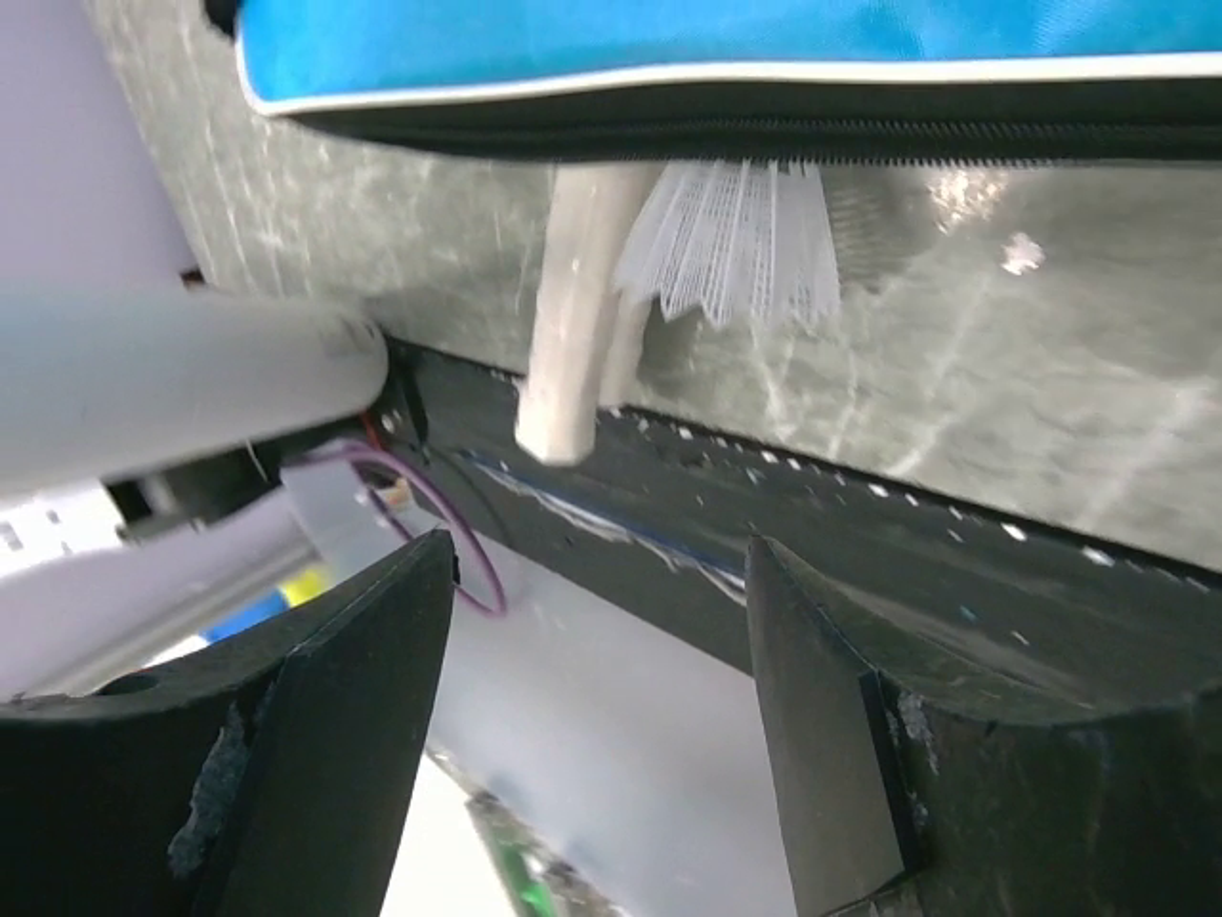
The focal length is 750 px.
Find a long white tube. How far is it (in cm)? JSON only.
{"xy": [121, 383], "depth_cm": 27.5}
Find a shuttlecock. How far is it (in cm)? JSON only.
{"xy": [732, 237], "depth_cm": 17.5}
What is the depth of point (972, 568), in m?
0.223
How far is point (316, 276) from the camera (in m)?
0.477
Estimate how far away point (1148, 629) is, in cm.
19.2
